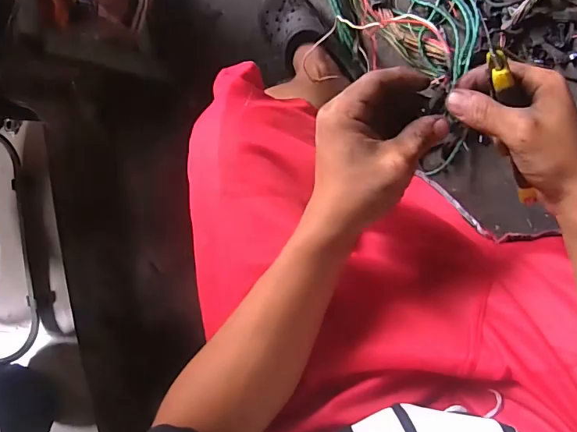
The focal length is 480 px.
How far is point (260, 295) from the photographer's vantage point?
339mm

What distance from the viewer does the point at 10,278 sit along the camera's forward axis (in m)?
1.046

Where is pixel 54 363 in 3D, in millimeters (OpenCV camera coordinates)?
(-557, 360, 1032)

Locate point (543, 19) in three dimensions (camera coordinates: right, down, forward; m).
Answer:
(0.478, -0.351, 0.737)

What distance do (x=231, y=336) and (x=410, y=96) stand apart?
8.31 inches

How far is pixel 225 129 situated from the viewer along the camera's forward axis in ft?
1.413

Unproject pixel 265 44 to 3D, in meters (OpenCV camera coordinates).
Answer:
(-0.036, -0.330, 0.895)

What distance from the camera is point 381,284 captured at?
376mm

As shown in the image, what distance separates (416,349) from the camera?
0.348 metres

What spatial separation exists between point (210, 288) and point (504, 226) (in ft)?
2.025

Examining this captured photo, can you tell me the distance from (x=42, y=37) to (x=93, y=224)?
511mm

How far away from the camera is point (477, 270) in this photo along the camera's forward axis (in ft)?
1.240

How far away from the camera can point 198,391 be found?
0.328m

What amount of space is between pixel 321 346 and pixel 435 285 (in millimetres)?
104

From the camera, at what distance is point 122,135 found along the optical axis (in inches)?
39.48

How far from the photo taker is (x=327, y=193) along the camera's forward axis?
1.071 feet
